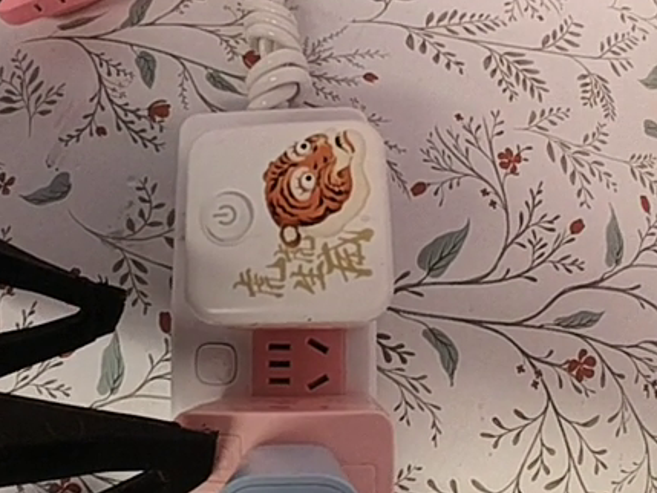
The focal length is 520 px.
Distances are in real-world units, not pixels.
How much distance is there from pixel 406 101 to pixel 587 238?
113mm

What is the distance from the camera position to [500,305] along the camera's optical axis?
0.232 metres

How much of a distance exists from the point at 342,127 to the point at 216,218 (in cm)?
4.3

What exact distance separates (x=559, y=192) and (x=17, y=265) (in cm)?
24.1

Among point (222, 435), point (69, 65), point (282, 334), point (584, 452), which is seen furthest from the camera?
point (69, 65)

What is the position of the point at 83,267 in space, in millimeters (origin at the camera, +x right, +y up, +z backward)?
(-112, -9, -221)

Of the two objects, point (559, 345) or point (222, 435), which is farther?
point (559, 345)

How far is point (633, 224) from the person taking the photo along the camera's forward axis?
247 millimetres

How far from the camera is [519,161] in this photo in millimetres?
248

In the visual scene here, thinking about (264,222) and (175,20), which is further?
(175,20)

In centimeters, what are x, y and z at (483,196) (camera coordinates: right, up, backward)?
(7.4, 2.4, -24.2)

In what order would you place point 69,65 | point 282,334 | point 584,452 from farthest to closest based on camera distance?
1. point 69,65
2. point 584,452
3. point 282,334

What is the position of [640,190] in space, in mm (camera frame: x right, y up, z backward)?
(171, 32, -251)

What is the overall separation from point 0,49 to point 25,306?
0.150 m

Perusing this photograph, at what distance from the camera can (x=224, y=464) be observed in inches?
4.86

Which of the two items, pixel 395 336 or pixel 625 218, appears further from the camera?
pixel 625 218

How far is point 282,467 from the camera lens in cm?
9.0

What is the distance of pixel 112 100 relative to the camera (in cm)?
23.9

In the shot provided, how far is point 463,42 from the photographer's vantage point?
260mm

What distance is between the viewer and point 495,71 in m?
0.258

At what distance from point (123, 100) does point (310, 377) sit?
0.162 m

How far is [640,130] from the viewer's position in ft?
0.850

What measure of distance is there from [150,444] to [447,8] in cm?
25.9
